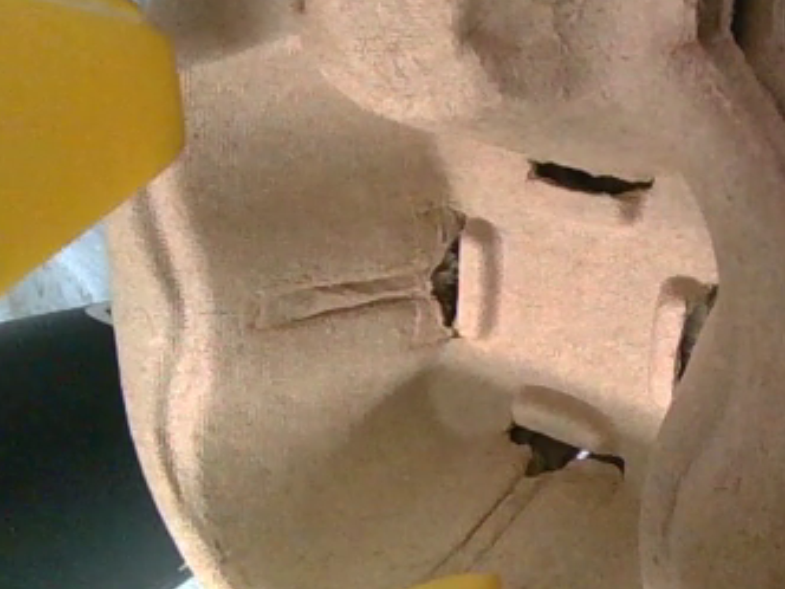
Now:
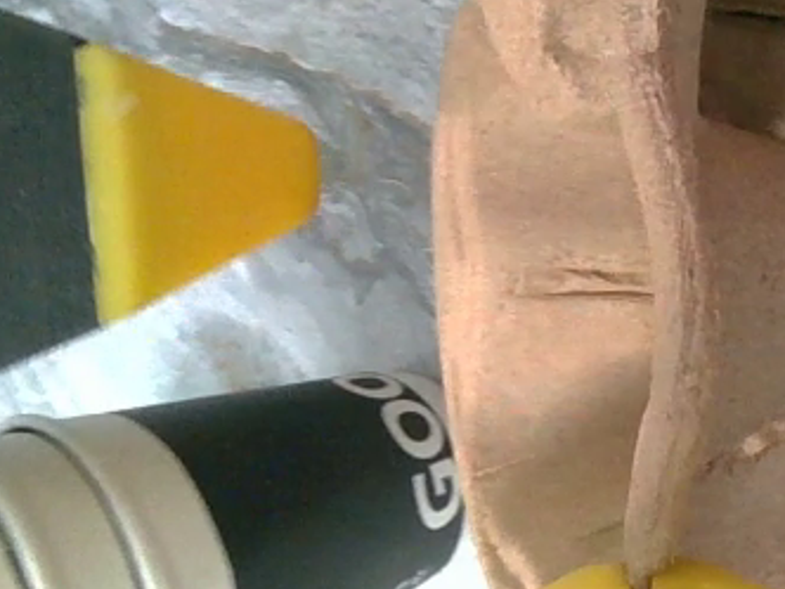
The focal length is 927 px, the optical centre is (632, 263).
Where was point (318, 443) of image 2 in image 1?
[40, 398]
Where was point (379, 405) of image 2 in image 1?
hidden
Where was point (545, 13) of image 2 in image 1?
moved
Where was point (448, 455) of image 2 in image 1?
hidden
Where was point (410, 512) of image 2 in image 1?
hidden
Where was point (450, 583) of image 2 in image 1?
hidden
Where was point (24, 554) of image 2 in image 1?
out of view
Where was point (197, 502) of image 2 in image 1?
out of view
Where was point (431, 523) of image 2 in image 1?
hidden
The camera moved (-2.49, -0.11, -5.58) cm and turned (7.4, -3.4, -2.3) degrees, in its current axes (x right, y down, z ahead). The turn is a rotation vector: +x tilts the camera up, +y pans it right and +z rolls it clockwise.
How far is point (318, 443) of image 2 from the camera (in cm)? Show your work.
Match in image 1: (40, 398)
Lens distortion: small
With the camera's turn undone = (40, 398) rotated by (-7.4, 3.4, 2.3) degrees = (94, 493)
Parallax in x = 94 − 318 = -224 px
Pixels from centre = 94 − 632 = -538 px
Depth = (focal length × move right − pixels from centre × move ahead) / parallax = (927 × (-2.49) − (-538) × (-5.58)) / (-224) = (-2308.23 − 3002.04) / (-224) = -5310.27 / (-224) = 23.7 cm
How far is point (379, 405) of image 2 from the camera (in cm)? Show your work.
Match in image 1: hidden, so can't triangulate
Estimated depth ≈ 25.9 cm
